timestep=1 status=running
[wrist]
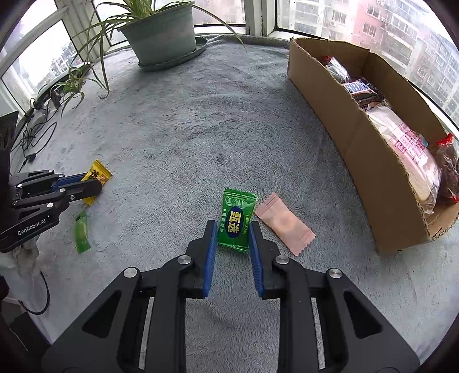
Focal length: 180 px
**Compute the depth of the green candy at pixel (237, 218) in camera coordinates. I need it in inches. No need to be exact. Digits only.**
5

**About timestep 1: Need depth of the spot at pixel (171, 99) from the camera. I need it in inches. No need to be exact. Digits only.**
8

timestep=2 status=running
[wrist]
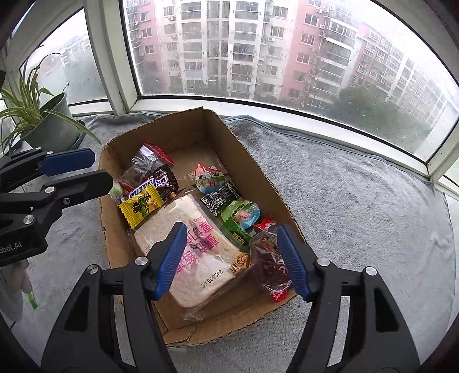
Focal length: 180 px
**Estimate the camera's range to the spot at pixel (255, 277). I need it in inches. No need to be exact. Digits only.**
6

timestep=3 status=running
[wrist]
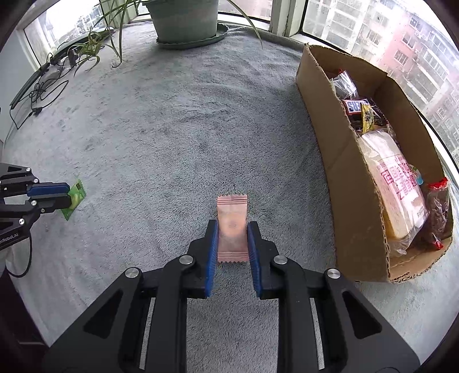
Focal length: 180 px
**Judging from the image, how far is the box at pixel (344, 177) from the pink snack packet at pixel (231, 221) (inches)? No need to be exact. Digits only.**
4

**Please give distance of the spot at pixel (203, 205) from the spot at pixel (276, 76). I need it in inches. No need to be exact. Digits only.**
8

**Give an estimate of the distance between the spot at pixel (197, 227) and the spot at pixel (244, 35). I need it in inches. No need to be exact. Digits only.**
15

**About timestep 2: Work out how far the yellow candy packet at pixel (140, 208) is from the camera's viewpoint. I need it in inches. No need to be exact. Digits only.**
7

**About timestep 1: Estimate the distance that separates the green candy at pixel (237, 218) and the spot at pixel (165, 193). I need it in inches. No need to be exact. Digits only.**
3

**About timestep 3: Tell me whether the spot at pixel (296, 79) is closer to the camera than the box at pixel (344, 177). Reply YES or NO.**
NO.

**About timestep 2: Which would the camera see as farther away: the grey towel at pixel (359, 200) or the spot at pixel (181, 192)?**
grey towel at pixel (359, 200)

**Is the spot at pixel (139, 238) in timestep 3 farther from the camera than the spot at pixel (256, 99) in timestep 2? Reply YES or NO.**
NO.

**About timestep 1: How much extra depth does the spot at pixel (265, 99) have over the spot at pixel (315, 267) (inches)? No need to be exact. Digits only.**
3

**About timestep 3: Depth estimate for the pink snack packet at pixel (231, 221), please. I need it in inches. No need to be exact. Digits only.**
5

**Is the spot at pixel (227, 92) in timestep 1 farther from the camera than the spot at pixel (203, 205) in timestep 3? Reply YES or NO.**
YES.

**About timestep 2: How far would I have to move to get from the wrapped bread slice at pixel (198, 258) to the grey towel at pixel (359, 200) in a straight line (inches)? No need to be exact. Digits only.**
10

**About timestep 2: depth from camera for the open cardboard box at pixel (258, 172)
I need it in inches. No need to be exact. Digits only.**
7

